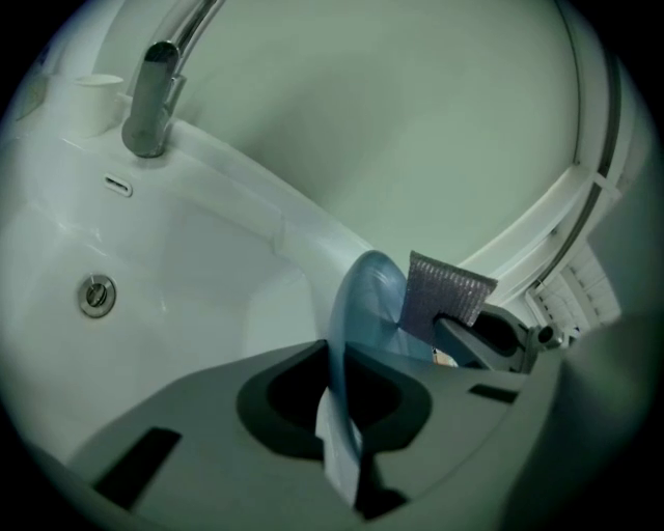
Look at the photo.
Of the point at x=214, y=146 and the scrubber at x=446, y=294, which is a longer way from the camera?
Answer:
point at x=214, y=146
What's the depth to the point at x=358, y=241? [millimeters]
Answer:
385
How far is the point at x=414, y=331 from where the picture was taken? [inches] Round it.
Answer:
6
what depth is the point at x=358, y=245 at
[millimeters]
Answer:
391
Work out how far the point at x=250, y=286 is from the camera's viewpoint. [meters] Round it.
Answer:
0.24
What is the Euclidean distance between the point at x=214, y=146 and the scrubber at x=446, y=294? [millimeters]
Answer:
353
